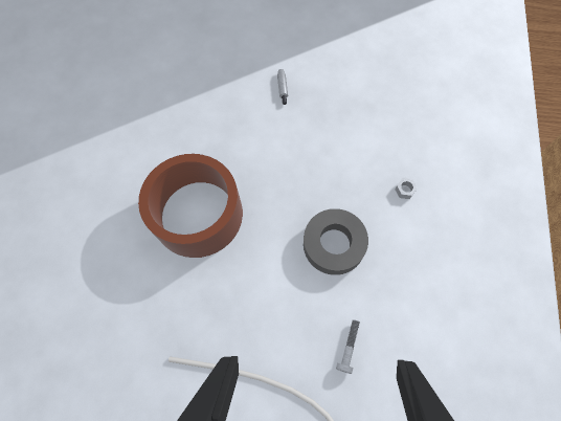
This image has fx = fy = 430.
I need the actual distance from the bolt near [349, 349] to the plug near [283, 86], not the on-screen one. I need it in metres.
~0.303 m

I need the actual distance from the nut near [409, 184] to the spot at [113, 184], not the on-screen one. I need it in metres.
~0.322 m

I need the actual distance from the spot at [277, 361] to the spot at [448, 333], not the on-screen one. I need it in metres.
~0.166 m

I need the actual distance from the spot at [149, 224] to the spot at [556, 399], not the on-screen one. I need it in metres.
~0.409 m

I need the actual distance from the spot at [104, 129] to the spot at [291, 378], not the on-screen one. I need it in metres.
~0.344 m

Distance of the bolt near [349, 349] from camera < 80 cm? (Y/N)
Y

